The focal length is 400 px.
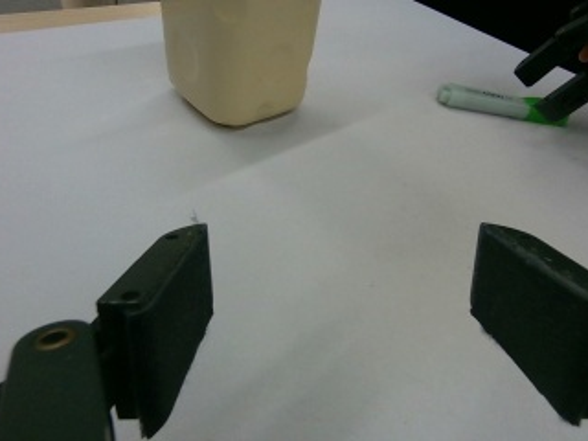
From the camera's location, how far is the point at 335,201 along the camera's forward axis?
9.71 inches

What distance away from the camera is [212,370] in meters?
0.162

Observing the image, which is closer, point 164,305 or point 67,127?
point 164,305

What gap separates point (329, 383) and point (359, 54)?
355mm

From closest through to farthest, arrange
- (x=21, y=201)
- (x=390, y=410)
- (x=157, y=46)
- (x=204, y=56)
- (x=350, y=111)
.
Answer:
1. (x=390, y=410)
2. (x=21, y=201)
3. (x=204, y=56)
4. (x=350, y=111)
5. (x=157, y=46)

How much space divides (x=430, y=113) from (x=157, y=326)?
33.3 centimetres

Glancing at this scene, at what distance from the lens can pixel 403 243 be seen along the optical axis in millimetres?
228

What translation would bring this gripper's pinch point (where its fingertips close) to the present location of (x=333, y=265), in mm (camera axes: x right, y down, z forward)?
(7, 16, 97)

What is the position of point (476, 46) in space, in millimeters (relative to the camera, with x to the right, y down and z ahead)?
(229, -218, 489)

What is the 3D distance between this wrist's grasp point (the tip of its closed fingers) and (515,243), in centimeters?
4.4

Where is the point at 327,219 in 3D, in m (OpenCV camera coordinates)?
(0.020, -0.001, 0.233)

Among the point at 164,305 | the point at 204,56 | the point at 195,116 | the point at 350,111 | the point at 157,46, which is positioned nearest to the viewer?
the point at 164,305

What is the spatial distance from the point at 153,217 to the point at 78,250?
0.129 feet

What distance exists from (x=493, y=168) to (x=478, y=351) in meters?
0.166

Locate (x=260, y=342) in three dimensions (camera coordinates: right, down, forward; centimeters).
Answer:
(-1.5, 5.3, 17.3)

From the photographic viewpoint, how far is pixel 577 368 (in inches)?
2.71

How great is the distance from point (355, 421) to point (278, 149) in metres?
0.180

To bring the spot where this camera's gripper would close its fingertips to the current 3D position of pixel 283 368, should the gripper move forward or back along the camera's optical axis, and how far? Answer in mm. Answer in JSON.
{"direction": "forward", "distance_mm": 54}

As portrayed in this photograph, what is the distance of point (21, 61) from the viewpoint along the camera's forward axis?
31.4cm

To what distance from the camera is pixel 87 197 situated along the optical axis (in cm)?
22.1

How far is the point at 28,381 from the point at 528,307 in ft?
0.292

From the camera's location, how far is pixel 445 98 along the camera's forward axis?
0.350 metres

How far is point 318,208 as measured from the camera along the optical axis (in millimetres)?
239

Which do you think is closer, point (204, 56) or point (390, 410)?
point (390, 410)

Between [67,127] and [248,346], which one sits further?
[67,127]

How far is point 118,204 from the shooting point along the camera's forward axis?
220 millimetres

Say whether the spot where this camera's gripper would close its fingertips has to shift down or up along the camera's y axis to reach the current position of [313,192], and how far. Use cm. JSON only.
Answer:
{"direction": "up", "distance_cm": 2.5}
